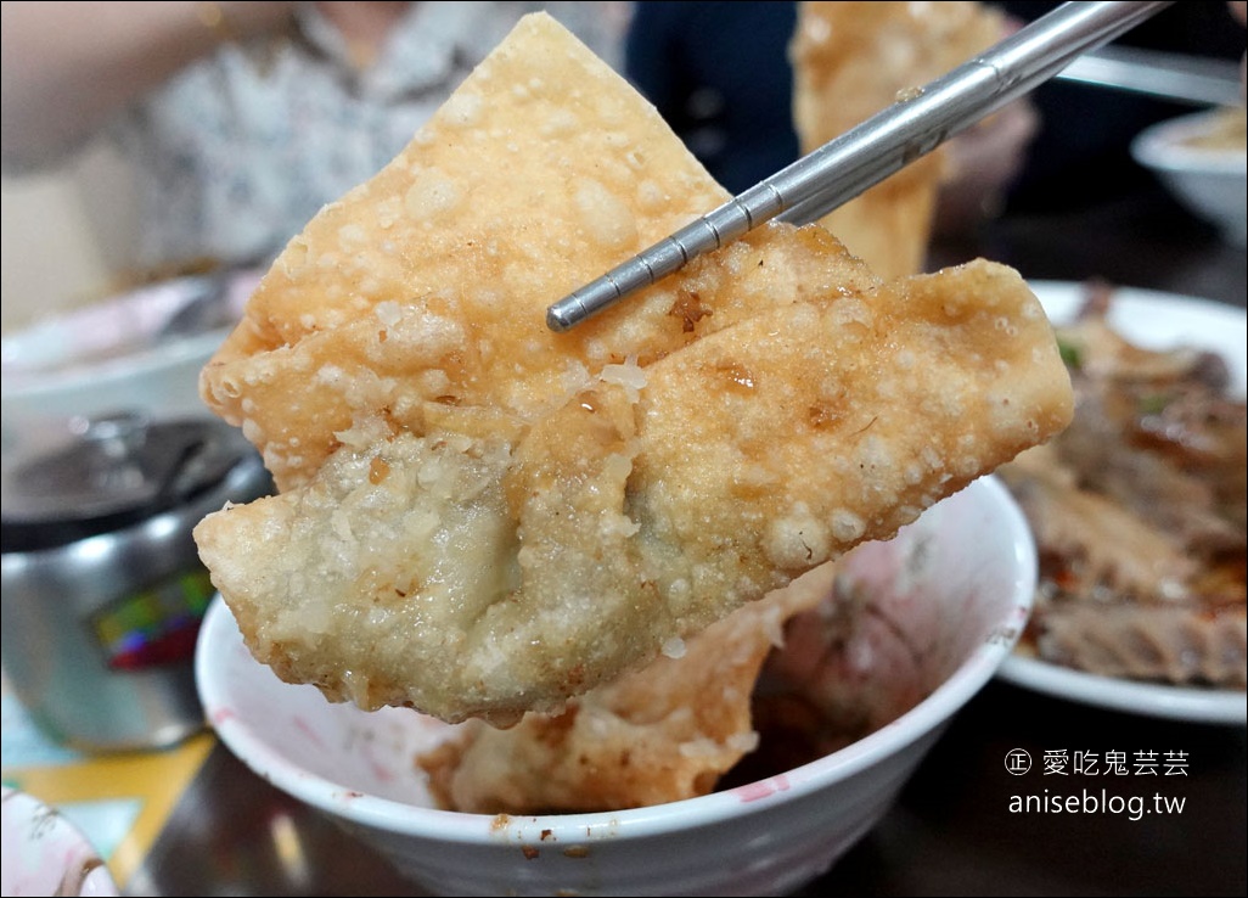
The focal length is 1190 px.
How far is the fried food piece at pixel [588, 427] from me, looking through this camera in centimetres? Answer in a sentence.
It's 14.1 centimeters away.

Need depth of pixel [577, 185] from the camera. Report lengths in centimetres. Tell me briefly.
Close to 16.3 centimeters.

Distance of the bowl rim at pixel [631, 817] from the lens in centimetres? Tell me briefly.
Close to 15.3 centimeters.

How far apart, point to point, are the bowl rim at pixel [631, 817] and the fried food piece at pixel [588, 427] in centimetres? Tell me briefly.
About 5.2 centimeters apart.

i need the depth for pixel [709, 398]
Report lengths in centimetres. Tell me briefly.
Estimated at 14.3 centimeters.

